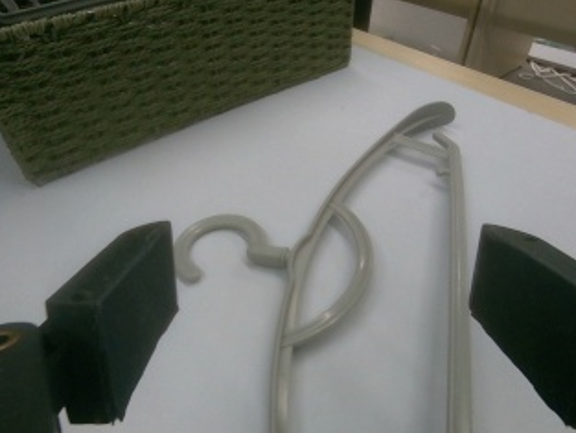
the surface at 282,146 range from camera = 371 mm
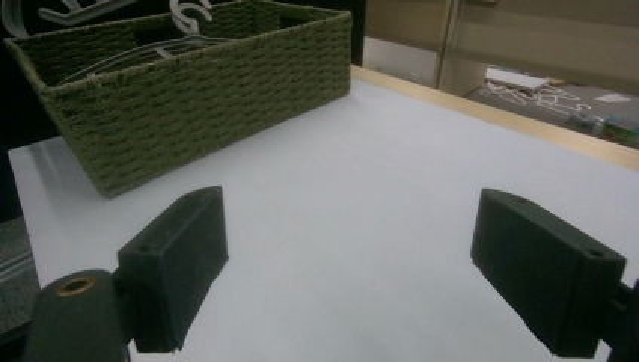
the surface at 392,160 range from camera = 378 mm
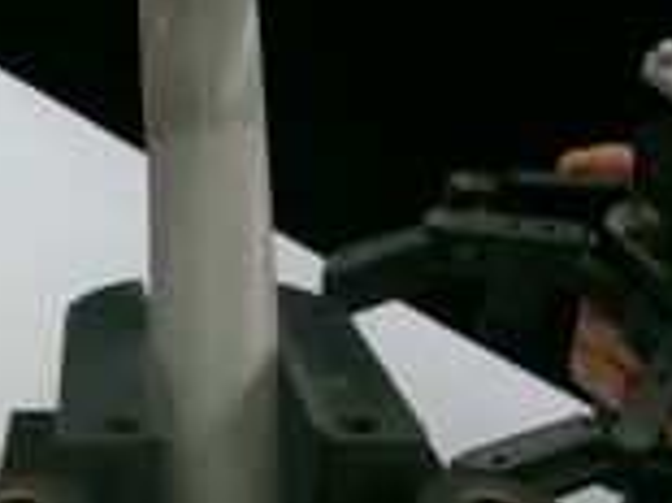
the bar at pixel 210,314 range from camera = 95 mm
